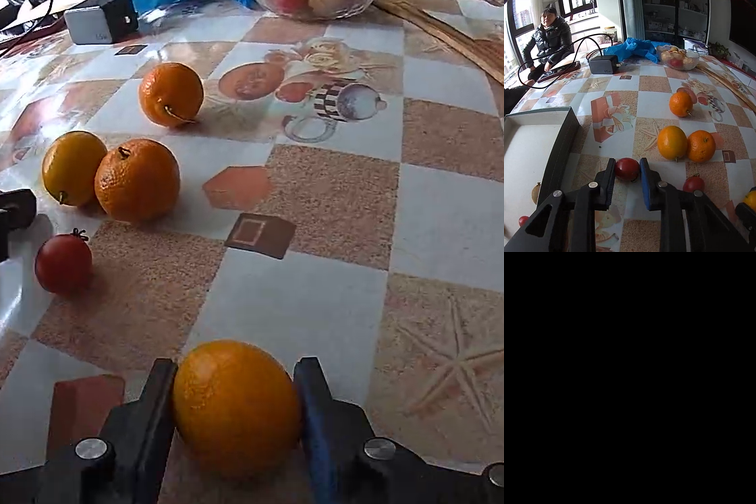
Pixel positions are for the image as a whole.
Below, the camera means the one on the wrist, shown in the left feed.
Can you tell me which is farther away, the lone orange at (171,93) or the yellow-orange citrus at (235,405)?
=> The lone orange.
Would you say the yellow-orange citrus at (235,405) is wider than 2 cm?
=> Yes.
